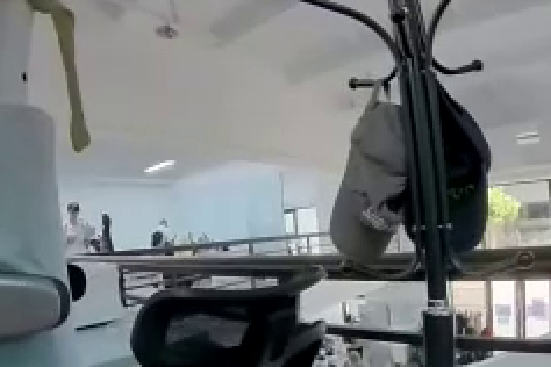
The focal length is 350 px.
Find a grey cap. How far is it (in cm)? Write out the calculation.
Location: (373, 191)
Edges: (355, 258), (395, 105)
Size in the image = √((395 - 355)² + (258 - 105)²) = 158 px
Actual size ≈ 28.2 cm
Distance from the camera = focal length × actual size / size in the image = 350 × 28.2 / 158 = 62.5 cm
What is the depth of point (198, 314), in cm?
57.2
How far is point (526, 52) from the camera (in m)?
4.120
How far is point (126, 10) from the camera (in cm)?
321.2
